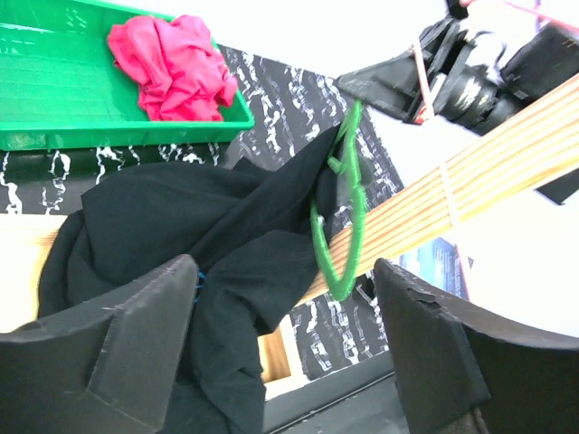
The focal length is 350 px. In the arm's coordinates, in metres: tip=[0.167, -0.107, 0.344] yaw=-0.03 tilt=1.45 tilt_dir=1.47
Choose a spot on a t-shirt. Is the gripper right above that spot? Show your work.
T-shirt: at (181, 226)
Where the gripper would land: (128, 374)
Error right in the image ~ 0.006 m
Error up in the image ~ 0.149 m
Image right, in the arm's axes = (cos(yaw), sin(yaw)) = (cos(-0.03), sin(-0.03)) = (1.000, -0.030)
Image up, in the arm's axes = (-sin(yaw), cos(yaw)) = (0.030, 1.000)
Move = error right * image right + error up * image up = 0.006 * (1.000, -0.030) + 0.149 * (0.030, 1.000) = (0.010, 0.149) m
New position = tip + move = (0.167, -0.107) + (0.010, 0.149) = (0.177, 0.042) m
Length of the move = sqrt(0.010**2 + 0.149**2) = 0.149 m
Lined up (within 0.02 m)? 0.149 >= 0.02, so no
